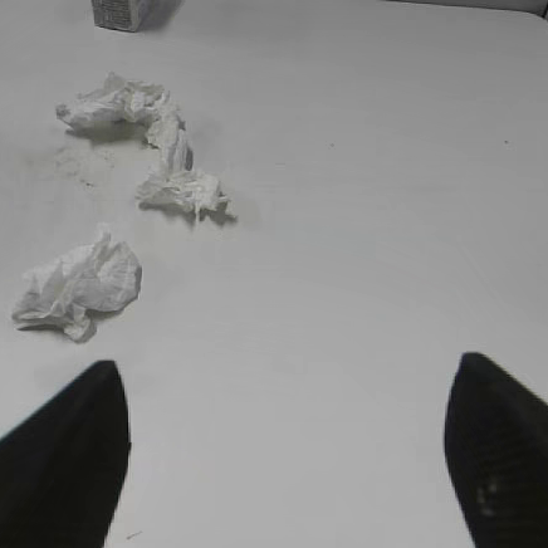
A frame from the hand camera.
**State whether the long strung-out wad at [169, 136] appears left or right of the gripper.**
Left.

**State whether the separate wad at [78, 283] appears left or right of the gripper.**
Left.

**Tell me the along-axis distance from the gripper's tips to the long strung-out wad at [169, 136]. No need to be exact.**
Still 36cm.

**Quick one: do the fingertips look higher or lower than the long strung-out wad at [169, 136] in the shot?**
The fingertips are lower in the shot.

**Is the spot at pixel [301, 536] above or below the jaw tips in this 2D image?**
The spot at pixel [301, 536] appears below the jaw tips in the 2D image.

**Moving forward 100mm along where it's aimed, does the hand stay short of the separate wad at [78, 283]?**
yes

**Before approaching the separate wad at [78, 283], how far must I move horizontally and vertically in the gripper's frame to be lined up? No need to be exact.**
Move the gripper 12cm to the left and 7cm down.

